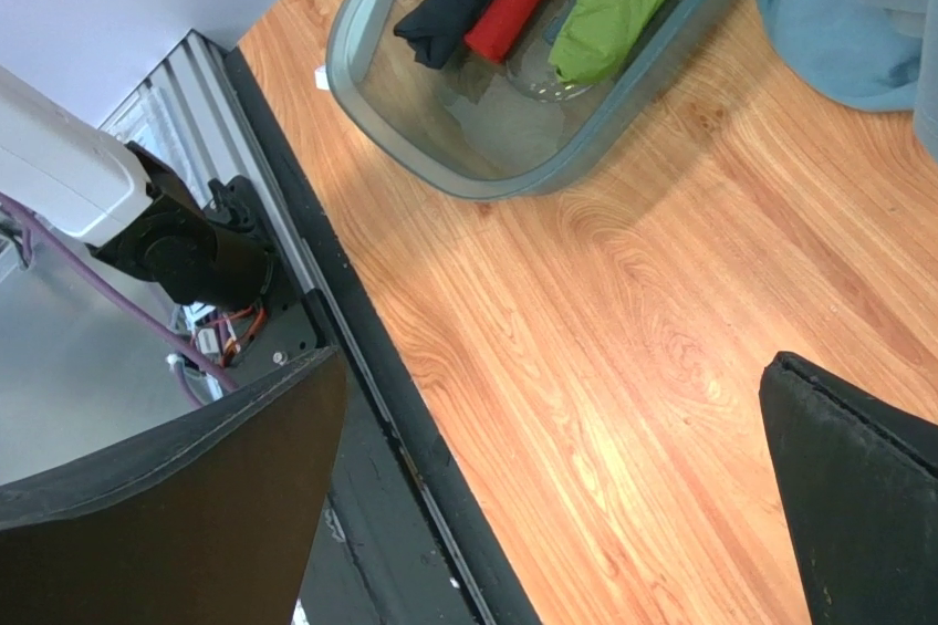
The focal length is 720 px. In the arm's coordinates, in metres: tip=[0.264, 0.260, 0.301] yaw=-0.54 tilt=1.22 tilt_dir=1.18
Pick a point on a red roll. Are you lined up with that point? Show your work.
Red roll: pixel (494, 33)
Spot straight below the gripper: (758, 455)
Gap right in the picture ≈ -0.156 m
Gap up in the picture ≈ 0.305 m
Picture right, in the arm's axes = (cos(yaw), sin(yaw)) = (cos(-0.54), sin(-0.54)) = (0.858, -0.514)
Picture up, in the arm's axes = (-sin(yaw), cos(yaw)) = (0.514, 0.858)
Move = gap right × picture right + gap up × picture up = -0.156 × (0.858, -0.514) + 0.305 × (0.514, 0.858) = (0.023, 0.342) m
Goal = tip + move = (0.264, 0.260) + (0.023, 0.342) = (0.287, 0.602) m
Distance to move = √(0.023² + 0.342²) = 0.343 m
Lined up (within 0.02 m)? 0.343 ≥ 0.02, so no
